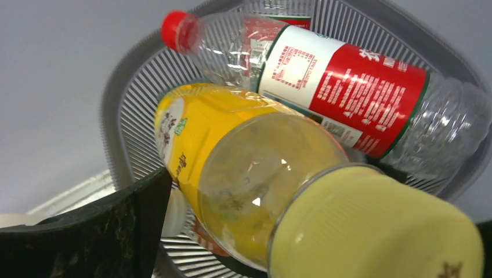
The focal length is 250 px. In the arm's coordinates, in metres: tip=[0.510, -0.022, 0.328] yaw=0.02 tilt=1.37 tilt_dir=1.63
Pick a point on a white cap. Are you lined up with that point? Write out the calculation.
White cap: at (174, 220)
Going straight down, the gripper lands at: (236, 171)
Offset right in the image ≈ -0.042 m
Offset up in the image ≈ -0.023 m
Image right, in the arm's axes = (cos(yaw), sin(yaw)) = (cos(0.02), sin(0.02)) = (1.000, 0.020)
Image up, in the arm's axes = (-sin(yaw), cos(yaw)) = (-0.020, 1.000)
Move = offset right · image right + offset up · image up = -0.042 · (1.000, 0.020) + (-0.023) · (-0.020, 1.000) = (-0.042, -0.024) m
Goal = tip + move = (0.510, -0.022) + (-0.042, -0.024) = (0.468, -0.046) m
Length of the move = √((-0.042)² + (-0.024)²) = 0.048 m
Lined up (within 0.02 m)? 0.048 ≥ 0.02, so no
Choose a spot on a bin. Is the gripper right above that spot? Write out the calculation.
Bin: at (368, 23)
Going straight down, the gripper lands at: (236, 171)
Offset right in the image ≈ 0.112 m
Offset up in the image ≈ 0.140 m
Image right, in the arm's axes = (cos(yaw), sin(yaw)) = (cos(0.02), sin(0.02)) = (1.000, 0.020)
Image up, in the arm's axes = (-sin(yaw), cos(yaw)) = (-0.020, 1.000)
Move = offset right · image right + offset up · image up = 0.112 · (1.000, 0.020) + 0.140 · (-0.020, 1.000) = (0.109, 0.142) m
Goal = tip + move = (0.510, -0.022) + (0.109, 0.142) = (0.619, 0.120) m
Length of the move = √(0.109² + 0.142²) = 0.179 m
Lined up (within 0.02 m)? 0.179 ≥ 0.02, so no
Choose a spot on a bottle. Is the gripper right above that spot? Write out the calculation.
Bottle: at (400, 112)
Going straight down, the gripper lands at: (236, 171)
Offset right in the image ≈ 0.097 m
Offset up in the image ≈ 0.026 m
Image right, in the arm's axes = (cos(yaw), sin(yaw)) = (cos(0.02), sin(0.02)) = (1.000, 0.020)
Image up, in the arm's axes = (-sin(yaw), cos(yaw)) = (-0.020, 1.000)
Move = offset right · image right + offset up · image up = 0.097 · (1.000, 0.020) + 0.026 · (-0.020, 1.000) = (0.096, 0.028) m
Goal = tip + move = (0.510, -0.022) + (0.096, 0.028) = (0.606, 0.006) m
Length of the move = √(0.096² + 0.028²) = 0.100 m
Lined up (within 0.02 m)? 0.100 ≥ 0.02, so no
